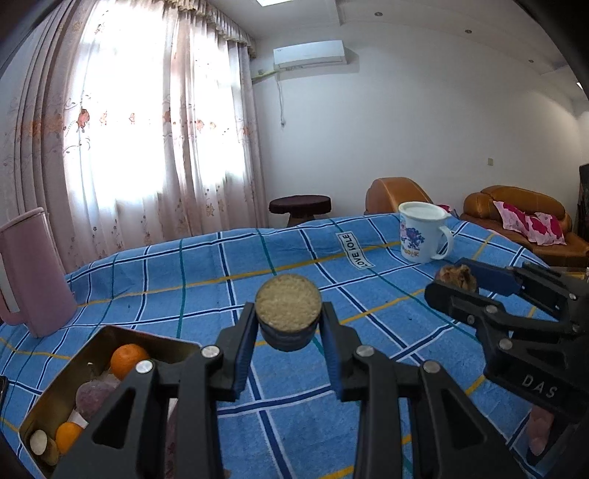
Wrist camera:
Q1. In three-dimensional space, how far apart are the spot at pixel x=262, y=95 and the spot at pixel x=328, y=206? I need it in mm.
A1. 1566

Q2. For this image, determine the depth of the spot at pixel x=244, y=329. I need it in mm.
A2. 93

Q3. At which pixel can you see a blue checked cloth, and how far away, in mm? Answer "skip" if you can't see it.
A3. x=206, y=265, 373mm

